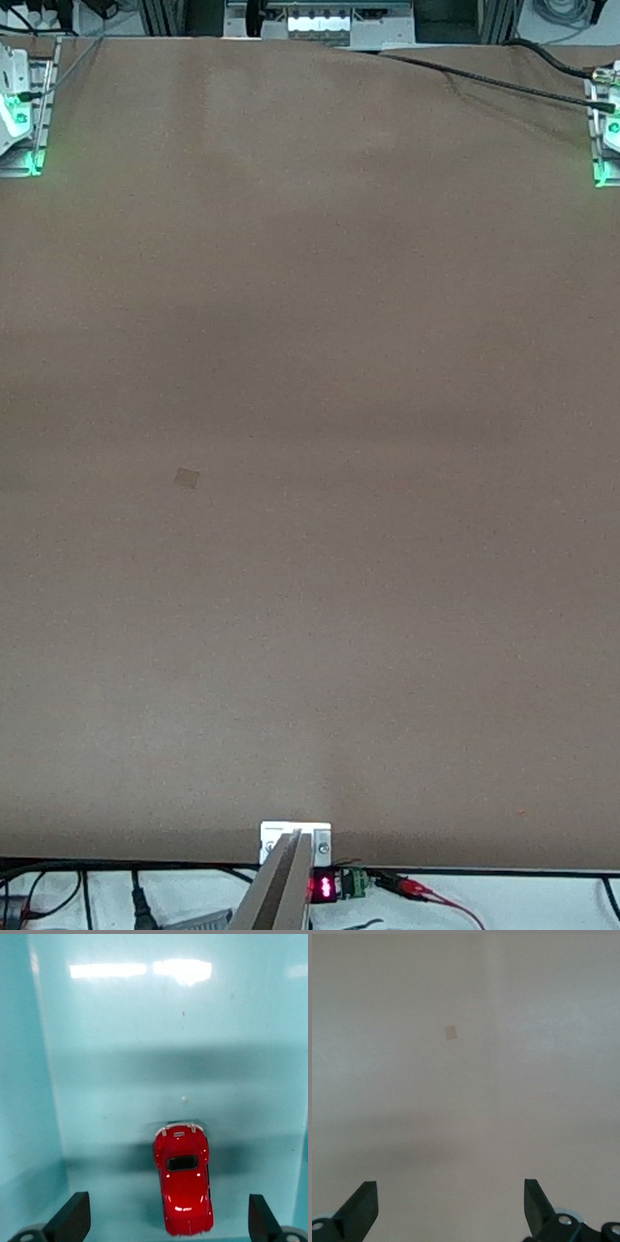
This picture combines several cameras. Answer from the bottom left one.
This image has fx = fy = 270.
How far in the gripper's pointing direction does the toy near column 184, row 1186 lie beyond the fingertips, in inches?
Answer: Close to 1.7 inches.
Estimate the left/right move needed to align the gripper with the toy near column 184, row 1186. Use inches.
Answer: Just about 0.3 inches to the right.
